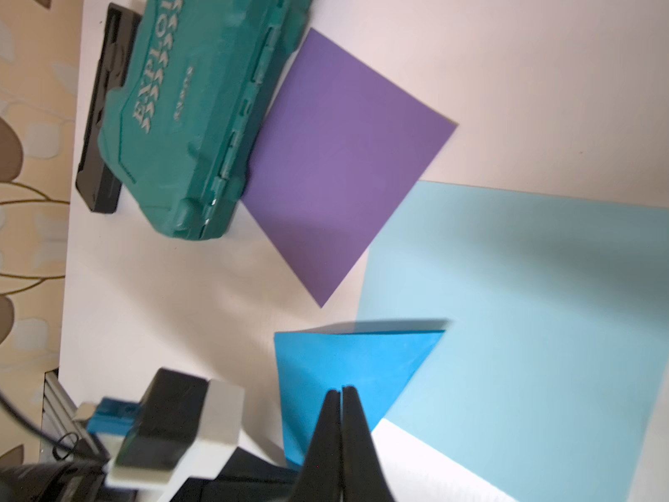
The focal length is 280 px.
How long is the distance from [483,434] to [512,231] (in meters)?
0.101

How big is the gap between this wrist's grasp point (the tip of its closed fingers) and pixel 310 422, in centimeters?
13.4

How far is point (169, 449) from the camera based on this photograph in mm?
135

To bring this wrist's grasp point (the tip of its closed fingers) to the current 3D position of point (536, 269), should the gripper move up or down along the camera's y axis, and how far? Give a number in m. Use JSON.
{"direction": "up", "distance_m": 0.042}

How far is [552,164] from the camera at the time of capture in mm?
135

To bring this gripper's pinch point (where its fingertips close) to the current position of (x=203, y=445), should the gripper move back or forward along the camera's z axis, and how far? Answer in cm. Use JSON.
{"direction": "forward", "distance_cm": 4.1}

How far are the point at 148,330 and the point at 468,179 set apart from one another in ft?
1.253

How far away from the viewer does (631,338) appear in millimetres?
122

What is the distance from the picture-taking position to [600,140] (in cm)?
12.6

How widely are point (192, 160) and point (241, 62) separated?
74 mm

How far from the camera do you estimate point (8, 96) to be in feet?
1.520

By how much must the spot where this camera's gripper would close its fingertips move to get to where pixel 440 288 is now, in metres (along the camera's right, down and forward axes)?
(0.060, -0.030, 0.065)

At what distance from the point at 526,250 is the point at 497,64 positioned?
0.300 ft

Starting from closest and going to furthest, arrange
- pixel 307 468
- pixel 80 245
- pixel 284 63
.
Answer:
pixel 307 468 < pixel 284 63 < pixel 80 245

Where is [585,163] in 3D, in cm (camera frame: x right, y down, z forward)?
(11.5, -3.8, 12.9)

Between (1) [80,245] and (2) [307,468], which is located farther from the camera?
(1) [80,245]

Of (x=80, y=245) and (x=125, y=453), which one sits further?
(x=80, y=245)

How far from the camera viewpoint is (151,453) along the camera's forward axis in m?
0.136

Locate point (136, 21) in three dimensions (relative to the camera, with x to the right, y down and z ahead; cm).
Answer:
(-23.8, -25.7, 33.4)

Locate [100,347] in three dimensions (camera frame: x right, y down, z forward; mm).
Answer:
(-358, 136, 429)

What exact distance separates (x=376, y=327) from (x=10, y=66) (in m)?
0.696

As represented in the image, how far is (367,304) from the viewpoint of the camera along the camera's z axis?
7.25 inches

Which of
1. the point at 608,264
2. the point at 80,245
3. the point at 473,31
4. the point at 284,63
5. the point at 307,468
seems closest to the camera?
the point at 307,468

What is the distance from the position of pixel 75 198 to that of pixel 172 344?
0.372 m

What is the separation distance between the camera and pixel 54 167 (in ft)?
1.722

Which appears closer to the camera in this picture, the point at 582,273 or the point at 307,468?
the point at 307,468

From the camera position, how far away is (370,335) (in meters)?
0.182
